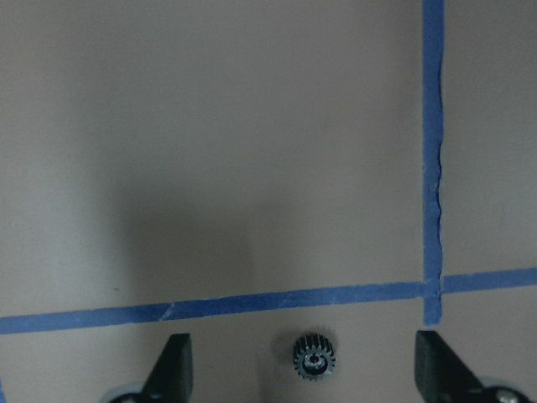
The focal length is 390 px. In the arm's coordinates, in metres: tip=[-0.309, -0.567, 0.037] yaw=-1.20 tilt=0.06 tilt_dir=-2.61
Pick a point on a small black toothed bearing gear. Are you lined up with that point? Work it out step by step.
Small black toothed bearing gear: pixel (314, 358)
Where the gripper would land: (294, 297)
Gap right in the image ≈ 0.010 m
Gap up in the image ≈ -0.034 m
Image right, in the arm's axes = (cos(yaw), sin(yaw)) = (cos(-1.20), sin(-1.20)) = (0.362, -0.932)
Image up, in the arm's axes = (-sin(yaw), cos(yaw)) = (0.932, 0.362)
Move = gap right × image right + gap up × image up = 0.010 × (0.362, -0.932) + (-0.034) × (0.932, 0.362) = (-0.028, -0.022) m
Goal = tip + move = (-0.309, -0.567) + (-0.028, -0.022) = (-0.337, -0.589) m
Length of the move = √((-0.028)² + (-0.022)²) = 0.036 m
Lined up (within 0.02 m)? 0.036 ≥ 0.02, so no
